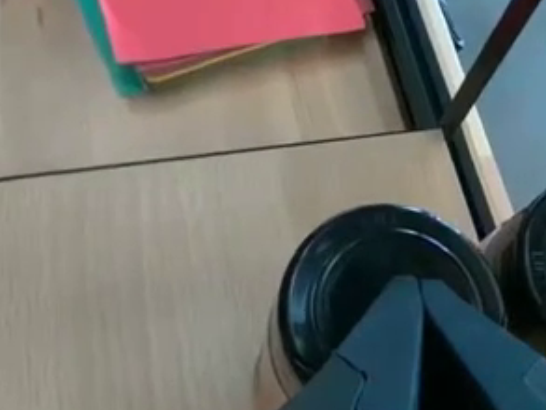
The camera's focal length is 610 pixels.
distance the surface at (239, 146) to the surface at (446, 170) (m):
0.099
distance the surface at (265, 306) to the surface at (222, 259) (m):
0.023
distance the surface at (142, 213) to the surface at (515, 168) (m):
1.152
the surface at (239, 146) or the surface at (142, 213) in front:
surface at (142, 213)
